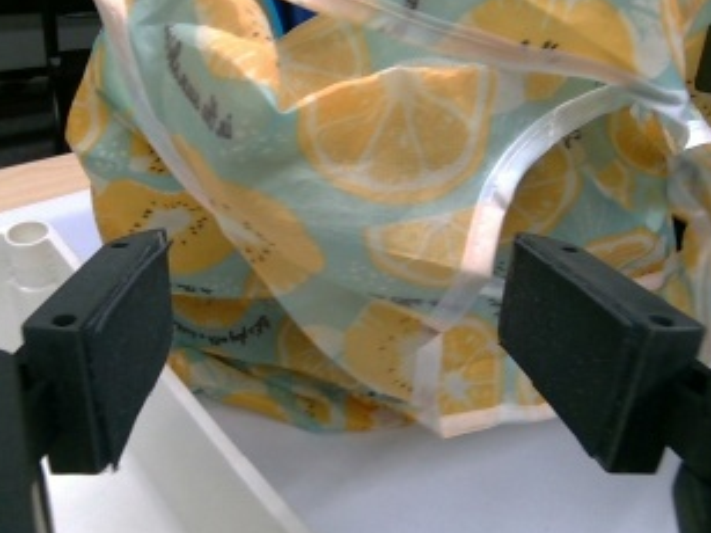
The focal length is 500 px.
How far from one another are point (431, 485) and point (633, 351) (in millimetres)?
188

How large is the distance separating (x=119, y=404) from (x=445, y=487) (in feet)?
0.655

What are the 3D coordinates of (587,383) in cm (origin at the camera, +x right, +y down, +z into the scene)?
(3.7, 1.9, 8.4)

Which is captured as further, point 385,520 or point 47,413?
point 385,520

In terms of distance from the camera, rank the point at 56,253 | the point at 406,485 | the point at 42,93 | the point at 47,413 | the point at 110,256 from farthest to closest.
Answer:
the point at 42,93 → the point at 406,485 → the point at 56,253 → the point at 110,256 → the point at 47,413

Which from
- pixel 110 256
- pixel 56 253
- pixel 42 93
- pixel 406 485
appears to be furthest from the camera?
pixel 42 93

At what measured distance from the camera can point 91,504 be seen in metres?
0.197

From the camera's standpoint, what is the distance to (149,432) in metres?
0.187

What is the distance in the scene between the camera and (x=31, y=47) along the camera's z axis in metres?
1.348

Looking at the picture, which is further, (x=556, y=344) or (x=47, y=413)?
(x=556, y=344)

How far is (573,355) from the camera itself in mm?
87

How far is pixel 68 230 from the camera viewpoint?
1.065 feet

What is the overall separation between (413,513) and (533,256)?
0.561 ft

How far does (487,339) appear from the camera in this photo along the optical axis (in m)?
0.219

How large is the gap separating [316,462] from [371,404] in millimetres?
39

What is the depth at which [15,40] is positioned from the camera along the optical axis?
1311 mm

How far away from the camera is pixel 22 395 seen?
60 mm

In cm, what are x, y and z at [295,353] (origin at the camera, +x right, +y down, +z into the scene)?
(-2.7, 3.9, 22.5)

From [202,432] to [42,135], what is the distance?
178.9 centimetres

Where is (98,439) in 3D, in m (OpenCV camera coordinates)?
(-0.038, 0.025, 0.070)

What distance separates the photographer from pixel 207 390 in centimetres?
24.2

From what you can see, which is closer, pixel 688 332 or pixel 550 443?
pixel 688 332

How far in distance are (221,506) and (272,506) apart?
0.034 meters
